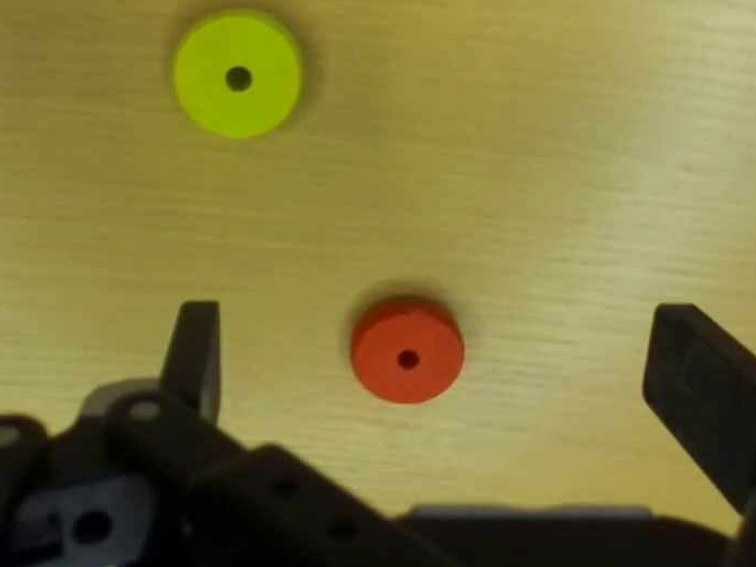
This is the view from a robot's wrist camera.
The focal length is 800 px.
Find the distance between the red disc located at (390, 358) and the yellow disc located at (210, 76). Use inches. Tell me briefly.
Close to 4.3 inches.
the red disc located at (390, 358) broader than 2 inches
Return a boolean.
false
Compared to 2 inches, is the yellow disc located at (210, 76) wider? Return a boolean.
false
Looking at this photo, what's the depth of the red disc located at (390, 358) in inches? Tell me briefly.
10.4 inches from the camera.
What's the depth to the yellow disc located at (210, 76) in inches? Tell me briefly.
Approximately 8.9 inches.
